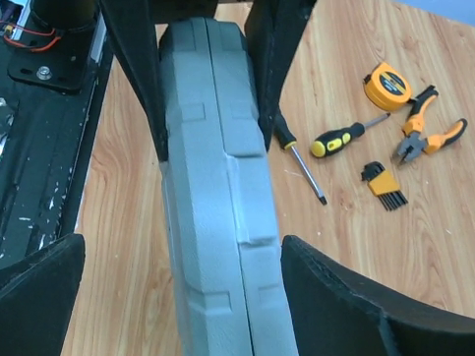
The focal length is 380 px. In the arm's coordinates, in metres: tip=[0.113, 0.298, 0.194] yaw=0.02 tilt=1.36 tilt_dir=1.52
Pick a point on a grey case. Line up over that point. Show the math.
Grey case: pixel (234, 324)
Going straight down, the gripper lands at: (121, 321)
Gap right in the image ≈ 0.031 m
Gap up in the image ≈ -0.025 m
Image right, in the arm's axes = (cos(yaw), sin(yaw)) = (cos(0.02), sin(0.02)) = (1.000, 0.020)
Image up, in the arm's axes = (-sin(yaw), cos(yaw)) = (-0.020, 1.000)
Move = gap right * image right + gap up * image up = 0.031 * (1.000, 0.020) + (-0.025) * (-0.020, 1.000) = (0.032, -0.024) m
New position = tip + move = (0.113, 0.298) + (0.032, -0.024) = (0.145, 0.274) m
Distance to move = sqrt(0.032^2 + (-0.024)^2) = 0.040 m
Already lined up (within 0.02 m)? 0.040 >= 0.02, so no
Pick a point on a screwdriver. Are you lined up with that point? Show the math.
Screwdriver: pixel (286, 140)
Going straight down, the gripper lands at: (121, 321)
Gap right in the image ≈ 0.158 m
Gap up in the image ≈ 0.195 m
Image right, in the arm's axes = (cos(yaw), sin(yaw)) = (cos(0.02), sin(0.02)) = (1.000, 0.020)
Image up, in the arm's axes = (-sin(yaw), cos(yaw)) = (-0.020, 1.000)
Move = gap right * image right + gap up * image up = 0.158 * (1.000, 0.020) + 0.195 * (-0.020, 1.000) = (0.154, 0.198) m
New position = tip + move = (0.113, 0.298) + (0.154, 0.198) = (0.267, 0.496) m
Distance to move = sqrt(0.154^2 + 0.198^2) = 0.251 m
Lined up (within 0.02 m)? 0.251 >= 0.02, so no
